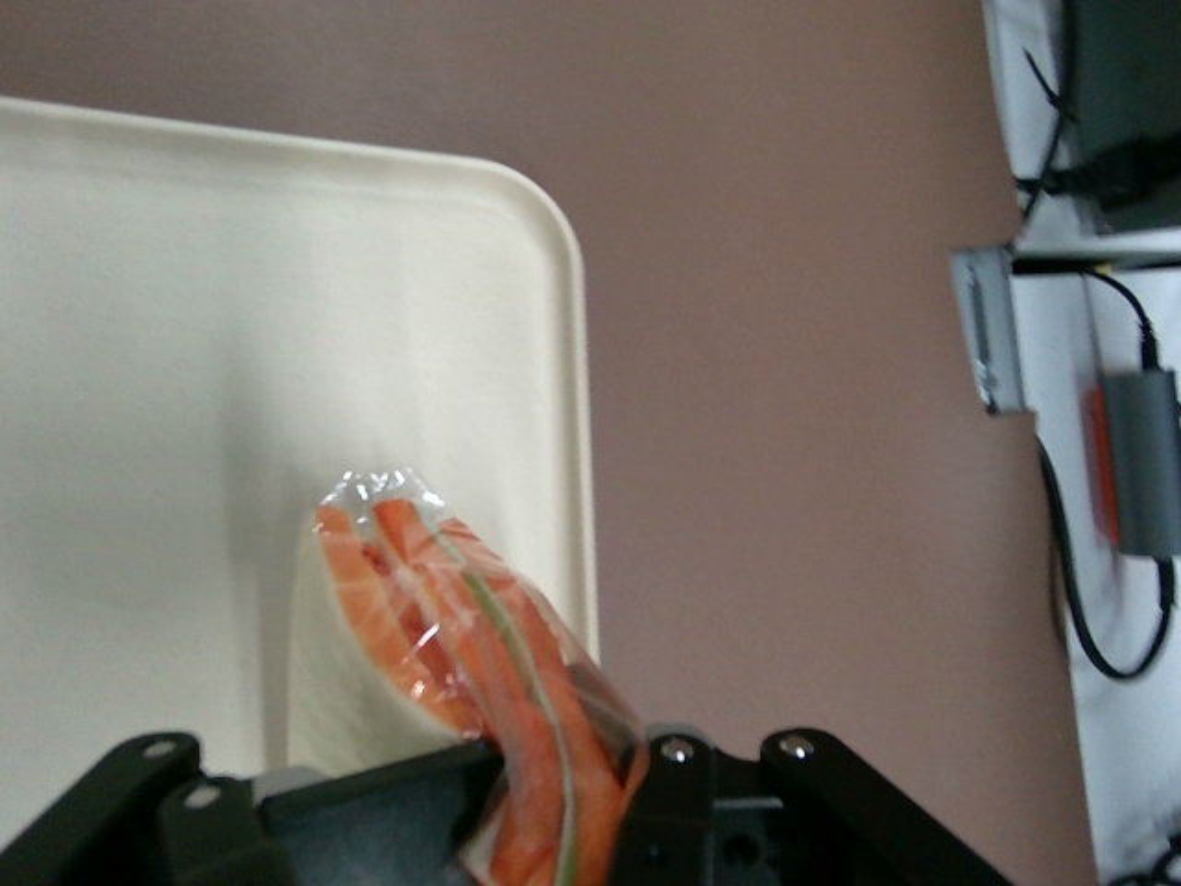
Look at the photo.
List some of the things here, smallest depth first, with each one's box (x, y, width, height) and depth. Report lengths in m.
white plastic tray: [0, 100, 598, 744]; 0.204 m
gray power adapter: [1098, 369, 83, 192]; 0.350 m

